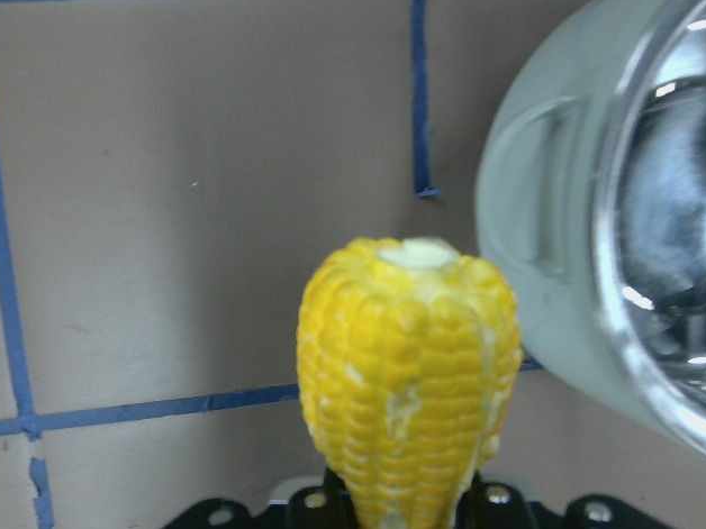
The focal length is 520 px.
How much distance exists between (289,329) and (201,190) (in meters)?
0.098

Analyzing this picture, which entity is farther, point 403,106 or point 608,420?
point 608,420

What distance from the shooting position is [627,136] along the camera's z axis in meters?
0.190

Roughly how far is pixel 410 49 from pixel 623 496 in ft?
1.100

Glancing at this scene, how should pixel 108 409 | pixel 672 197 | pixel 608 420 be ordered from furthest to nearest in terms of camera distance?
pixel 608 420, pixel 108 409, pixel 672 197

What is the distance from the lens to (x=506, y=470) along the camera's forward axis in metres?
0.351

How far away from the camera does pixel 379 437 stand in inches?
3.97

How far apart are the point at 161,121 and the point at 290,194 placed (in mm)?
83

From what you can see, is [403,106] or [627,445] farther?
[627,445]

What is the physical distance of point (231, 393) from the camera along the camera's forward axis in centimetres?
32.2

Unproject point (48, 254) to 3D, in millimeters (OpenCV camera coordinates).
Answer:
(-175, -6, 300)

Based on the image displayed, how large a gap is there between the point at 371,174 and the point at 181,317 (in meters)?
0.143

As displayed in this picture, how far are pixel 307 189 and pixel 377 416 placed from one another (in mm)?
229

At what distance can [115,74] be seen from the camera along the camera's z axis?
29.2cm

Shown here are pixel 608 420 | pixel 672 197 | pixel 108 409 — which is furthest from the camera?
pixel 608 420

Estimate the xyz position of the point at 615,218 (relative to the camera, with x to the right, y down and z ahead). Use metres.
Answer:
(0.098, -0.017, 0.195)

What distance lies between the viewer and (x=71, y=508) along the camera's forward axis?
0.319m

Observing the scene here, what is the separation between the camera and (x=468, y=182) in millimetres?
324

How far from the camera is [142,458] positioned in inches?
12.62

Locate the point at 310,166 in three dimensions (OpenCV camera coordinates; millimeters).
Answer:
(-25, -58, 311)

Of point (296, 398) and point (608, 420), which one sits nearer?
point (296, 398)

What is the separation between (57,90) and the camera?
290mm

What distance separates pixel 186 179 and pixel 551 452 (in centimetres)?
29.7
